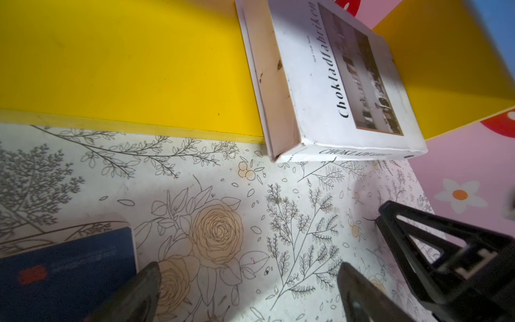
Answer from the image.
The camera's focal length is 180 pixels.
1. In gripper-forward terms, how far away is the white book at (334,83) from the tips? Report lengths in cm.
~11.9 centimetres
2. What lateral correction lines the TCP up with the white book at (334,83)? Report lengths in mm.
80 millimetres right
